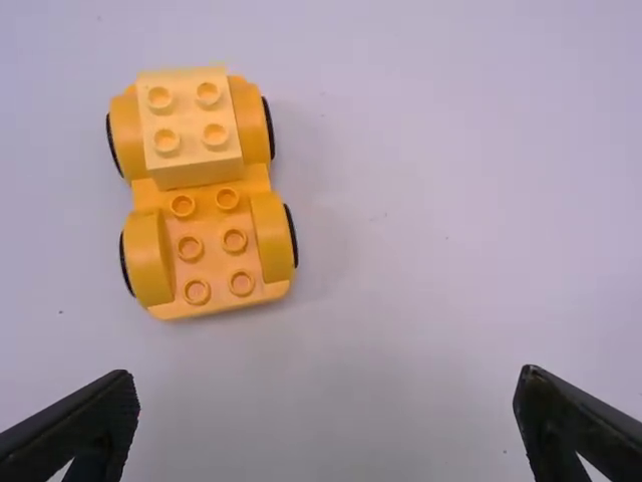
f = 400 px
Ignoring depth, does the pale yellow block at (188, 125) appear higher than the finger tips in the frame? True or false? true
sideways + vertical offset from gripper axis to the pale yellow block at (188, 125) left 0.048 m; up 0.051 m
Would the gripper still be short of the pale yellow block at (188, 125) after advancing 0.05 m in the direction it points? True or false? true
